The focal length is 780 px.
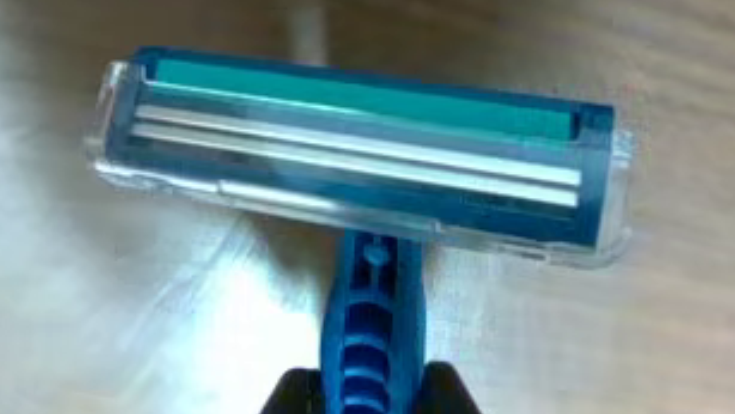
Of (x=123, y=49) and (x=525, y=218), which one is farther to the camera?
(x=123, y=49)

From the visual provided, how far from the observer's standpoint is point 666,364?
0.124 meters

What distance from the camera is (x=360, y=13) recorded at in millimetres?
86

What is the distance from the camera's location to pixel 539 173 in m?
0.062

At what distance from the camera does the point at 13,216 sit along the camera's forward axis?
96 mm

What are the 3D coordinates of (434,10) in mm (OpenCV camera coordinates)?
(8, -22, 87)

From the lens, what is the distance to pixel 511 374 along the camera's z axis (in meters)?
0.122

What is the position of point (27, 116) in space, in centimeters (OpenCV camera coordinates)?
(-4.0, -1.1, 8.8)

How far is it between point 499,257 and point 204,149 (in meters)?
0.052

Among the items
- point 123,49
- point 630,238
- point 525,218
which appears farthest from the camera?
point 630,238

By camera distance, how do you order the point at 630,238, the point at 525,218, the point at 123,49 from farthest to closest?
1. the point at 630,238
2. the point at 123,49
3. the point at 525,218

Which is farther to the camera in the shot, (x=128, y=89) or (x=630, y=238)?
(x=630, y=238)

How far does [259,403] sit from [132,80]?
63mm

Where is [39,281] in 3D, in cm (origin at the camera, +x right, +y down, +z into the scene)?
(-4.3, 1.0, 10.2)

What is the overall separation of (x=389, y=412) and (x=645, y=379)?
0.060 metres

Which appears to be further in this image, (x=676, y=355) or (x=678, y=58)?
(x=676, y=355)

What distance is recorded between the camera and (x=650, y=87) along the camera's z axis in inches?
3.78

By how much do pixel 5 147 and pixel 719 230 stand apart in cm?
9.5

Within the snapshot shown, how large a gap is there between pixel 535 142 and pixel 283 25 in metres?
0.036

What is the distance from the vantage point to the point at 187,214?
9.9cm

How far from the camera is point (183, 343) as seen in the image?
11.0cm

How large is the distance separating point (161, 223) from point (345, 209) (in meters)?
0.040

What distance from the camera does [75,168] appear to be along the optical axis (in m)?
0.093
